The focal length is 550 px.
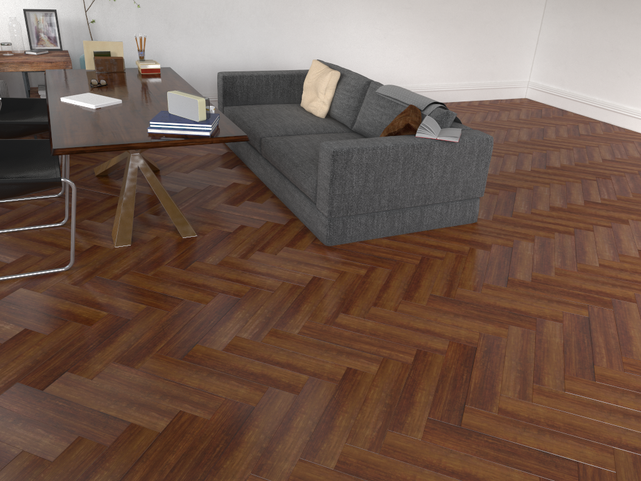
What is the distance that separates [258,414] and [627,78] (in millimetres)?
6699

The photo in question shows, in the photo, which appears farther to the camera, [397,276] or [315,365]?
[397,276]

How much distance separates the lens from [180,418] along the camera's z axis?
7.23 feet

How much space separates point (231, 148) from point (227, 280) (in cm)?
247

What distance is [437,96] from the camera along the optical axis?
25.2ft

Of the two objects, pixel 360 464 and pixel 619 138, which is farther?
pixel 619 138

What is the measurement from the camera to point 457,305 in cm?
305

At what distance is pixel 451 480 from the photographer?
2.00 m

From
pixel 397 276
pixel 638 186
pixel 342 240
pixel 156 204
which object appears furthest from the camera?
pixel 638 186

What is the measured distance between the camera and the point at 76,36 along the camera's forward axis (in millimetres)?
5583

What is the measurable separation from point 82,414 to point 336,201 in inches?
75.5

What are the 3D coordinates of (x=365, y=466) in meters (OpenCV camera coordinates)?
(0.16, 0.78, 2.04)

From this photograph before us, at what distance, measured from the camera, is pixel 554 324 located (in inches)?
116

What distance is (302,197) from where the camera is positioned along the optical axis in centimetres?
386

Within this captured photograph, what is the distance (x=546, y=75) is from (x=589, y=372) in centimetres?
649

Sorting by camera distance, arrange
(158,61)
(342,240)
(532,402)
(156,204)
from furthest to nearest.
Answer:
(158,61) → (156,204) → (342,240) → (532,402)

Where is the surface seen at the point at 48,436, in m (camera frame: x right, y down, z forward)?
(-1.02, 0.69, 2.09)

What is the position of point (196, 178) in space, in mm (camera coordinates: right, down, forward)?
(-1031, -617, 4604)

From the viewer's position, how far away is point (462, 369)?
2566 mm

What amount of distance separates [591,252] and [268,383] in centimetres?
251

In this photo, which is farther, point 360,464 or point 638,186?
point 638,186

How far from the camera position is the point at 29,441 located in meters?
2.06

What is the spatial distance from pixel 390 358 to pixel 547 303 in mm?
1098
